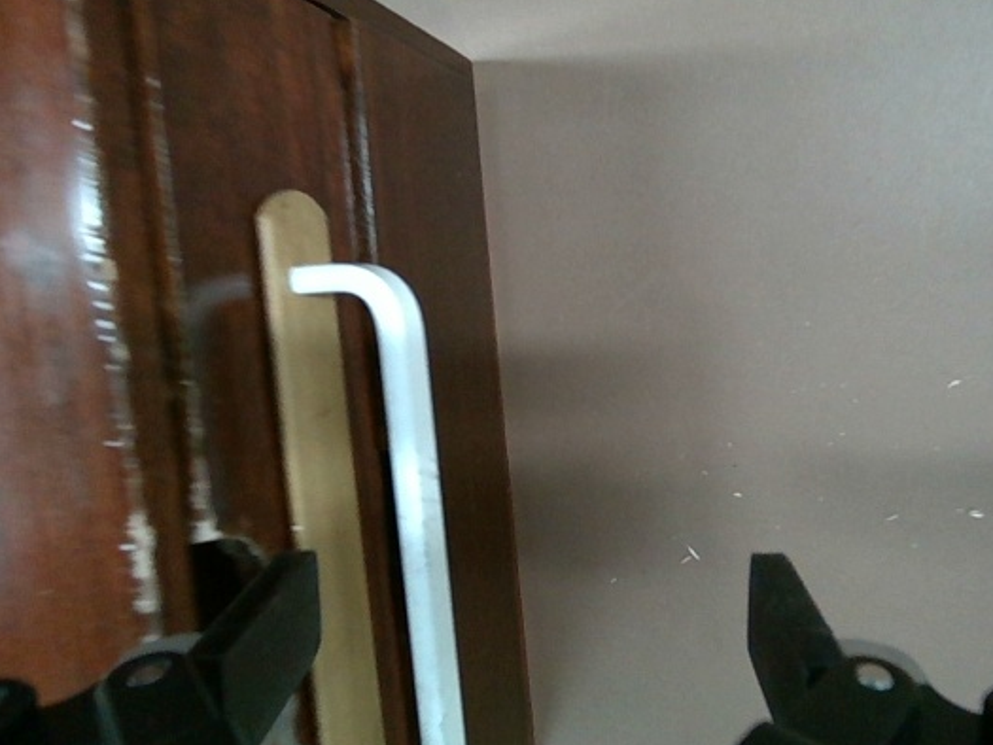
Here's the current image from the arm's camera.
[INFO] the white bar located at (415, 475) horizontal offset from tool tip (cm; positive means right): -3.2
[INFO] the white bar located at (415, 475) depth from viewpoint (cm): 18.8
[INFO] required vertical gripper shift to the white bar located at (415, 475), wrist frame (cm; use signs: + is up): 1.9
